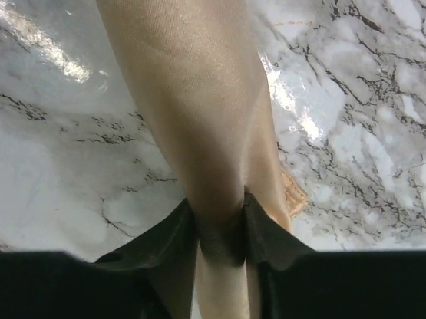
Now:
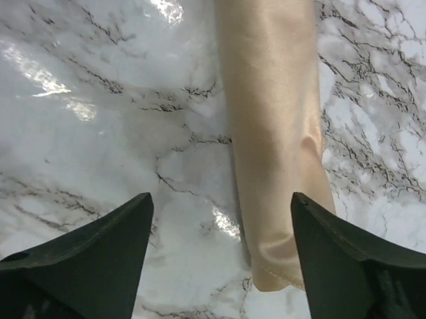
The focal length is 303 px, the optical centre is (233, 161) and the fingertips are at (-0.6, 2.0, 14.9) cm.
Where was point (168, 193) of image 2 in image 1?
[120, 239]
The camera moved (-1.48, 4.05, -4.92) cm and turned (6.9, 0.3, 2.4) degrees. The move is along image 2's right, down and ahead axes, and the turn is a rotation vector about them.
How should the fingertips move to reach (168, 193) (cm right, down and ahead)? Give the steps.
Match in image 1: (120, 239)
Lens distortion: small
Corrected for the turn = (120, 239) rotated by (-6.9, -0.3, -2.4) degrees = (118, 285)
Shift in y = 285 - 193 = 92 px
Pixels from centre = 285 - 161 = 124 px
Depth = (focal length · move down - pixels from centre · move ahead) / shift = (303 · 4.05 - 124 · (-4.92)) / 92 = (1227.15 - (-610.08)) / 92 = 1837.23 / 92 = 20.0 cm
Right of the camera = (x - centre x) · depth / focal length = (168 - 233) · 20.0 / 303 = -4.3 cm
Down from the camera = (y - centre y) · depth / focal length = (193 - 161) · 20.0 / 303 = 2.1 cm
From the fingertips = (right, down, depth) - fingertips = (-4.3, 2.1, 20.0) - (-0.6, 2.0, 14.9) = (-3.7, 0.1, 5.1) cm
Is that point where the fingertips would close? no
